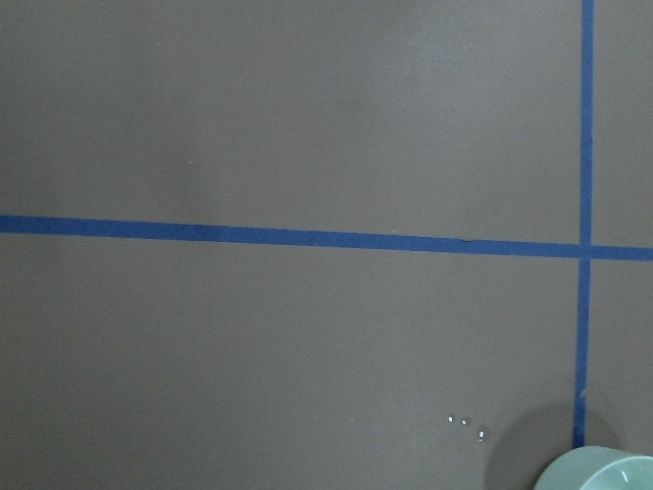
the point at (x=65, y=145) z distance from camera: 27.7 centimetres
the point at (x=68, y=289) depth: 27.8 centimetres
point-to-point distance the point at (x=118, y=231)–the point at (x=413, y=301): 19.2 centimetres
sensor-to-point at (x=88, y=283) distance: 28.1 centimetres
Distance (the point at (x=286, y=20), the point at (x=88, y=283)): 20.3 centimetres
d(the point at (x=68, y=289), the point at (x=392, y=451)): 22.8 centimetres
